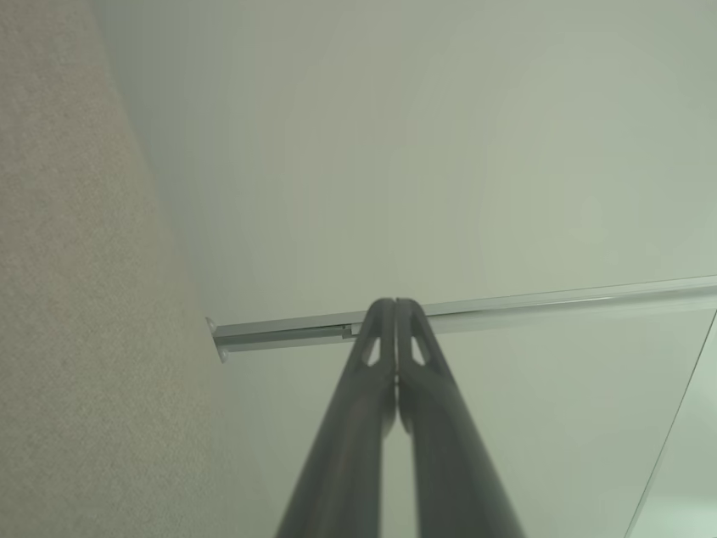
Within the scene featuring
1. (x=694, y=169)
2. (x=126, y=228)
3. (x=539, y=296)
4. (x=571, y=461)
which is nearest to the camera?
(x=126, y=228)

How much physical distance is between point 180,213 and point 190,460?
423 millimetres

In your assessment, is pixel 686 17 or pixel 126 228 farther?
pixel 686 17

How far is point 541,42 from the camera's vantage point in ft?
1.72

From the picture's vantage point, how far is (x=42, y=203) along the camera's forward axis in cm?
24.5

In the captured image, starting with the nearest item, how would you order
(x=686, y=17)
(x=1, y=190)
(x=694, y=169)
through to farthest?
(x=1, y=190) < (x=686, y=17) < (x=694, y=169)

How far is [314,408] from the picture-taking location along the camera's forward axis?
2.991 feet

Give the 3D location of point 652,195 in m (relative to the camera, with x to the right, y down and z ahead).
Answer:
(0.465, -0.118, 0.607)

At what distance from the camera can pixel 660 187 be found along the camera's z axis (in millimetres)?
598

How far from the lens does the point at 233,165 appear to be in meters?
0.65

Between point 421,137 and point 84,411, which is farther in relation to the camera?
point 421,137

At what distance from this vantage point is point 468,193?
2.119 feet

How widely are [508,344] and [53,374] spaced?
728 mm

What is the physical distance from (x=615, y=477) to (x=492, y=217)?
2.759 feet

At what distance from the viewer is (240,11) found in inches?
21.47

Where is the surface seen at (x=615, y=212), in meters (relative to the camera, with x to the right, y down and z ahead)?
(0.416, -0.092, 0.629)

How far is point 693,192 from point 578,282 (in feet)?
0.74

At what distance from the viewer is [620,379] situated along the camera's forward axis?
2.685ft

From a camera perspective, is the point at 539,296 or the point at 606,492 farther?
the point at 606,492

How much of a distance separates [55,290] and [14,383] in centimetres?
5.7

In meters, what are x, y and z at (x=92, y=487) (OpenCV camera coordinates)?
(-0.153, 0.127, 0.246)

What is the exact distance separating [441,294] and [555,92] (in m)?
0.37

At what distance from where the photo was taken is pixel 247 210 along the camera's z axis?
0.68 metres
